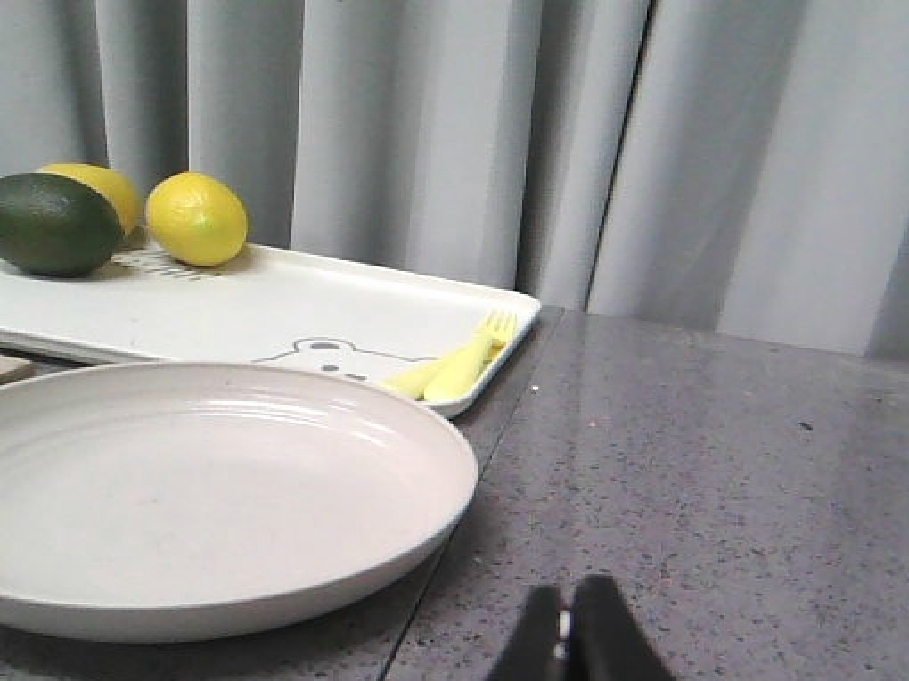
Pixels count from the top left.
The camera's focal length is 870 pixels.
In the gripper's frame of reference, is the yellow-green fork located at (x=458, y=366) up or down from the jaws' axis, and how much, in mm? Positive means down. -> 80
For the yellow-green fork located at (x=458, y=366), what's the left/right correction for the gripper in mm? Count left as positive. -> 62
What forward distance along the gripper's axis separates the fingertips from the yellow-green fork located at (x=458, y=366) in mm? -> 375
